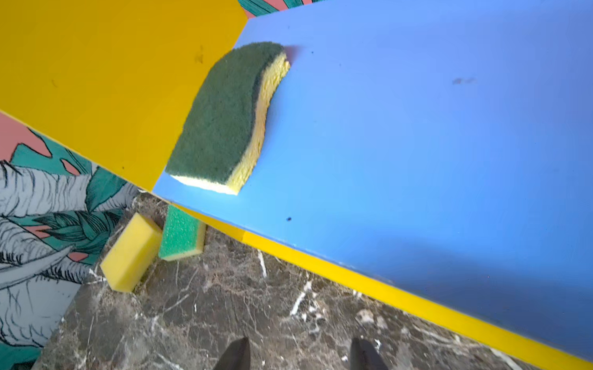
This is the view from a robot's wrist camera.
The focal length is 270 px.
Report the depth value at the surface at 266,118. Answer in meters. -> 0.211 meters.
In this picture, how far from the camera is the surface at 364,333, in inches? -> 9.4 inches.
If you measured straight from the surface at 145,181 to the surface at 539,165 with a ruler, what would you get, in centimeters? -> 26.6 centimeters.
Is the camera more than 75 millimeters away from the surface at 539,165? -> Yes.
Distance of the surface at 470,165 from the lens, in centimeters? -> 12.3 centimeters.
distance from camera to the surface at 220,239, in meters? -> 0.373 meters.
